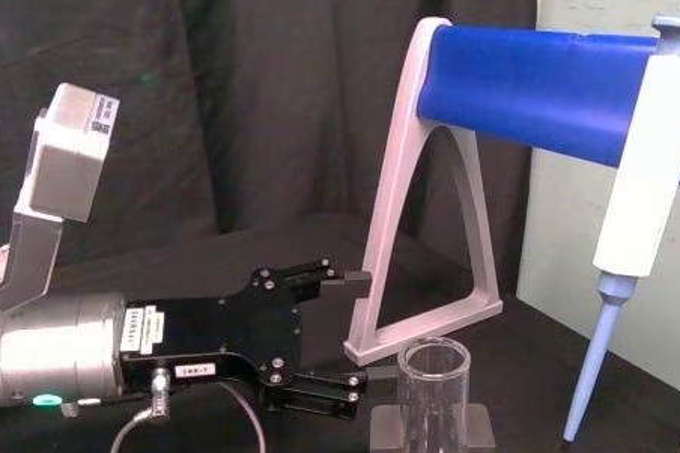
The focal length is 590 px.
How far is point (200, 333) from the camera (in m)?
0.33
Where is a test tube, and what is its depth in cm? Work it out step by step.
Pixel: (435, 363)
Edges: (403, 440), (461, 440)
Size in pixels = 461 - 403 = 58 px
Physical size ~ 1.4 cm
Distance = focal length * physical size / size in pixels = 590 * 1.4 / 58 = 14.2 cm
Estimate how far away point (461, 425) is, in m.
0.14
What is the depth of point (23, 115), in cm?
63.0
